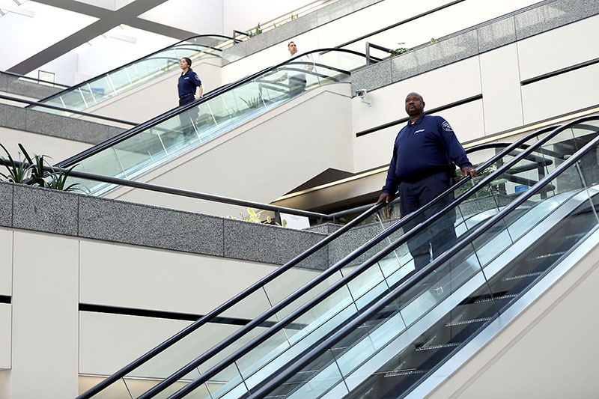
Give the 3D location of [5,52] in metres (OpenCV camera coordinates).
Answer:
(-7.47, -3.75, 20.44)

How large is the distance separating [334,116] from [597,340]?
26.5 feet

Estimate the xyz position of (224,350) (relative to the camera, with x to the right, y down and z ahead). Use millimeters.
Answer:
(-552, 1120, 5957)

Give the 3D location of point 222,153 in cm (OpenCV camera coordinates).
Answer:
(-105, -63, 1087)

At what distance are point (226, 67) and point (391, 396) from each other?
13.7 meters

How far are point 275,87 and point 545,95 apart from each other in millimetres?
3937

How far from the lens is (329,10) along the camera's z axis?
16688mm

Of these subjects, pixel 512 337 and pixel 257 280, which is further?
pixel 257 280

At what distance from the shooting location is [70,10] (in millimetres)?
17672

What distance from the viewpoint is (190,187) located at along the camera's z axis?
33.9ft

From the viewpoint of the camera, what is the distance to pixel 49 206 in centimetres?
666

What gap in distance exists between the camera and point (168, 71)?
15.7m

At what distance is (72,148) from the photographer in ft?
39.2

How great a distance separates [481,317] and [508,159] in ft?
7.40

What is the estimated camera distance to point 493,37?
458 inches

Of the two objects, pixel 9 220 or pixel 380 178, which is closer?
pixel 9 220

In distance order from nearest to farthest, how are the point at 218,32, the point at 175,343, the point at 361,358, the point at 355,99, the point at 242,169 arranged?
the point at 361,358 < the point at 175,343 < the point at 242,169 < the point at 355,99 < the point at 218,32

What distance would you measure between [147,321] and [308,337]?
2.23m

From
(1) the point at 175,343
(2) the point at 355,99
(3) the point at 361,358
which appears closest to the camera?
(3) the point at 361,358

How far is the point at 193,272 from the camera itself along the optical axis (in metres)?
7.60

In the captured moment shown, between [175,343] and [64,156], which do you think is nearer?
[175,343]

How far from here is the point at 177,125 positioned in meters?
10.2

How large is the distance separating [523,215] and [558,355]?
97 centimetres
